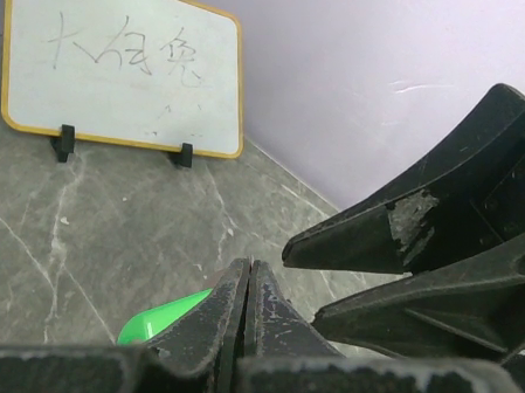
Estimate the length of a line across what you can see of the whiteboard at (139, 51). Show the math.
True size ≈ 29.5 cm
Opposite edges: (5, 34), (240, 65)
Size in pixels = √((240 − 5)² + (65 − 34)²) = 237 px
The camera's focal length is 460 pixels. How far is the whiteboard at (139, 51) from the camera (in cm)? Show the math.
Distance from the camera = focal length × true size / size in pixels = 460 × 29.5 / 237 = 57.3 cm
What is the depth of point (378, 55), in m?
0.656
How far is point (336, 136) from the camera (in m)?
0.737
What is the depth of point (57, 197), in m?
0.478
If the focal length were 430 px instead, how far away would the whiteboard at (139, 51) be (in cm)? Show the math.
Distance from the camera = focal length × true size / size in pixels = 430 × 29.5 / 237 = 53.5 cm
